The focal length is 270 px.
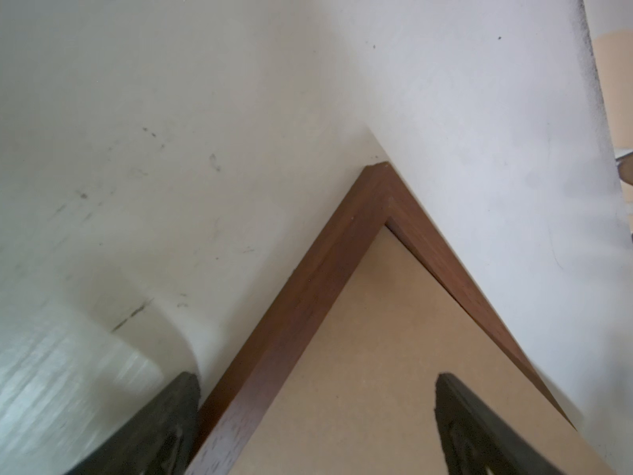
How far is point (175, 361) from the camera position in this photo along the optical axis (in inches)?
3.71

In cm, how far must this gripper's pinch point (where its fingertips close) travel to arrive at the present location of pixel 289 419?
3.2

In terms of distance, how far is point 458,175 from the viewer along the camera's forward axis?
0.16 metres

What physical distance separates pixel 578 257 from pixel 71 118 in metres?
0.38

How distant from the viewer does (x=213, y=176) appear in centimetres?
9.4

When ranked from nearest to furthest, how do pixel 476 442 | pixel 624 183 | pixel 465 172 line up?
pixel 476 442 → pixel 465 172 → pixel 624 183

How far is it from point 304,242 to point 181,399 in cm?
6.6

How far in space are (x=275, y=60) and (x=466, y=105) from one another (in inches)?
4.66

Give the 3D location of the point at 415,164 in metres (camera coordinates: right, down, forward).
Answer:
(0.053, -0.037, 0.140)

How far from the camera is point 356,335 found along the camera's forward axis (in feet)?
0.42

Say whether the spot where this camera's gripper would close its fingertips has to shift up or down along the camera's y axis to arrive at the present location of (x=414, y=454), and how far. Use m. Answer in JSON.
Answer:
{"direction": "down", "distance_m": 0.068}

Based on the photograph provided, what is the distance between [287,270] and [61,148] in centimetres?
7.9

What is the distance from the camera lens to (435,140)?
145 millimetres

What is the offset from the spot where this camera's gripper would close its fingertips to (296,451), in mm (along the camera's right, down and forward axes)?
(-9, 38, 24)

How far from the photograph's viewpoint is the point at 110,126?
79mm

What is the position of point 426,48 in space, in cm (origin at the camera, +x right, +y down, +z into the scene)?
(5.7, -9.1, 13.5)

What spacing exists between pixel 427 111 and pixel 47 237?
16.3 centimetres

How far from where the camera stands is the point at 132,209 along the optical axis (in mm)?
84

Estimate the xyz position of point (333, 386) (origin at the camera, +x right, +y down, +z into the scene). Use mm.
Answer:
(8, 65, 123)

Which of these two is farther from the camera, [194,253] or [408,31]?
[408,31]

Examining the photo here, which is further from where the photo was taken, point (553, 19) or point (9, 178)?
point (553, 19)

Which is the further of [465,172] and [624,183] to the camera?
[624,183]

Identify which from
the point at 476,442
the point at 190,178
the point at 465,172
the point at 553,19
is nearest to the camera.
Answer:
the point at 476,442

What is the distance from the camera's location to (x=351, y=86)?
11.7 cm

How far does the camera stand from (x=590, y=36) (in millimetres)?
226

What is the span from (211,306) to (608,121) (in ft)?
1.39

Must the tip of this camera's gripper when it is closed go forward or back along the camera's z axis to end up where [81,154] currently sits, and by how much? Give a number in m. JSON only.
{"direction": "back", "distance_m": 0.017}
